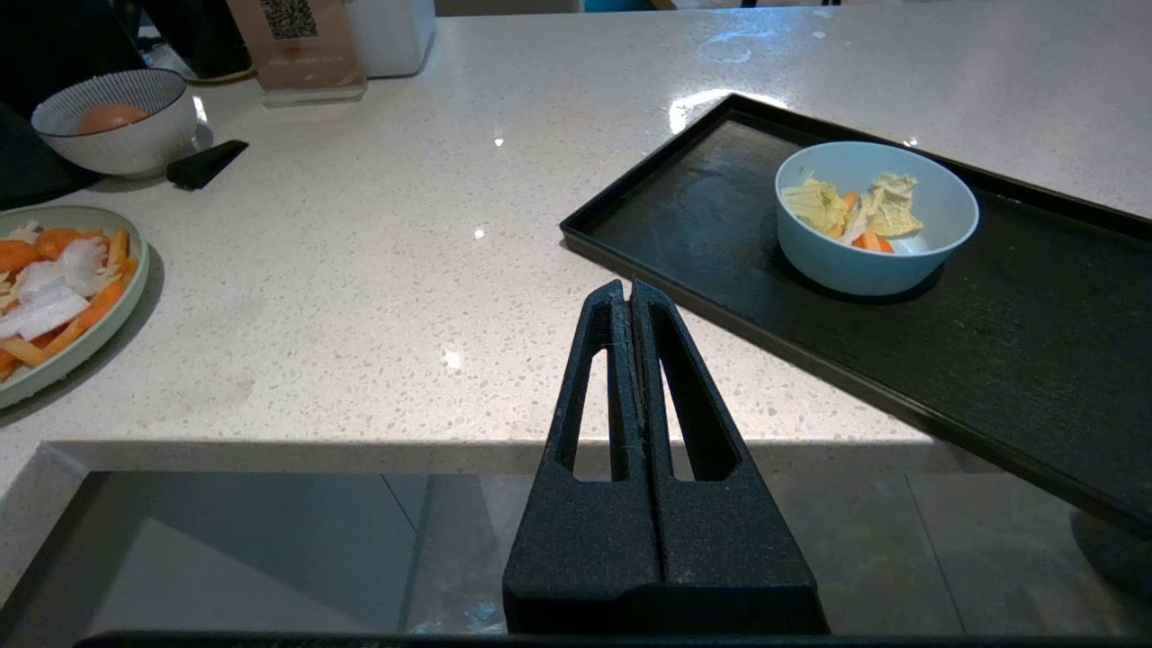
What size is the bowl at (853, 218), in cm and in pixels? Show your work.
Physical size ~ 11.7 cm
Opposite edges: (777, 218), (977, 218)
Size in pixels = 977 - 777 = 200 px
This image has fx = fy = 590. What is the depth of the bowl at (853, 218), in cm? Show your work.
Distance from the camera = focal length * physical size / size in pixels = 590 * 11.7 / 200 = 34.5 cm
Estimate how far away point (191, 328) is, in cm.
40.6
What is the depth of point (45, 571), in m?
0.355
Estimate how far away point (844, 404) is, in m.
0.333
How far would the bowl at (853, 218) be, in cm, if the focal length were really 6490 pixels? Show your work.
Distance from the camera = focal length * physical size / size in pixels = 6490 * 11.7 / 200 = 379.7 cm
